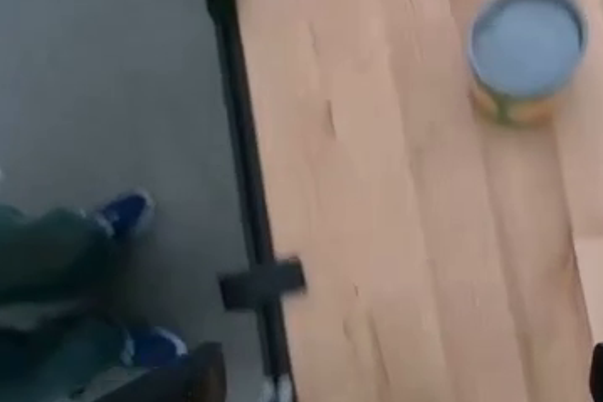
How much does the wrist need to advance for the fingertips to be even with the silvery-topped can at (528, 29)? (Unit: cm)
Estimated 23.1 centimeters.
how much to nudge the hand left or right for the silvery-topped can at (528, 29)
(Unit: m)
0.079 meters to the right, roughly.
